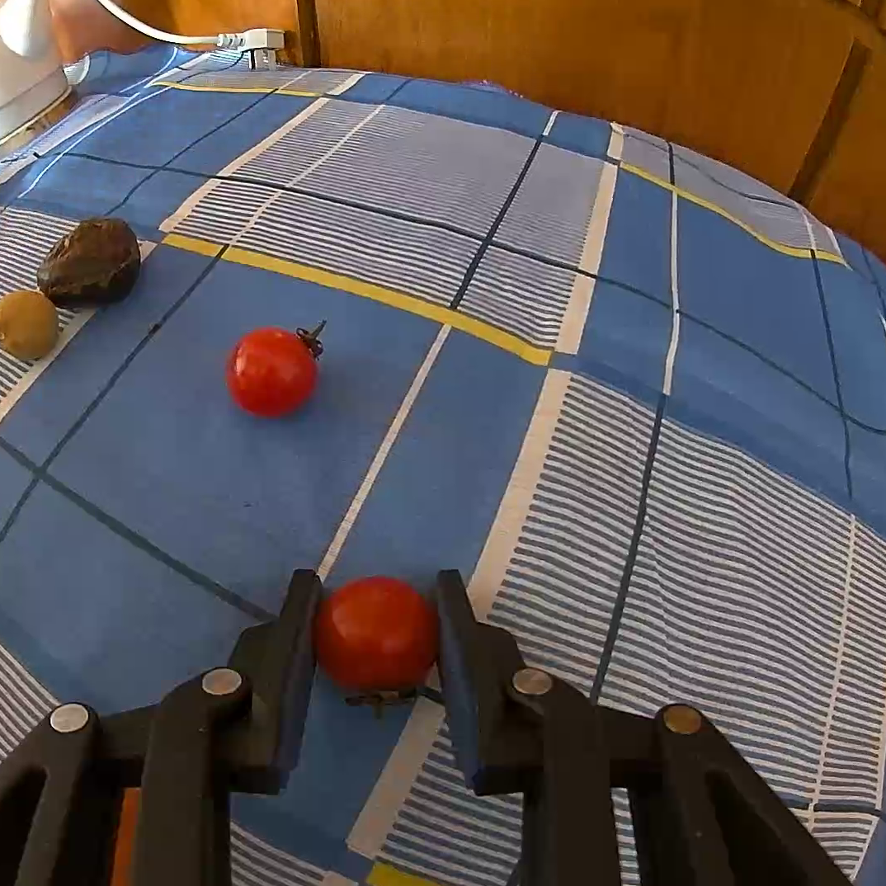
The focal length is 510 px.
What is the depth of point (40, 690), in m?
0.105
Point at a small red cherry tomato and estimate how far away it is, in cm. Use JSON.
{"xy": [272, 364], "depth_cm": 13.4}
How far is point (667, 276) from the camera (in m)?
0.176
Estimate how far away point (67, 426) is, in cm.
14.6
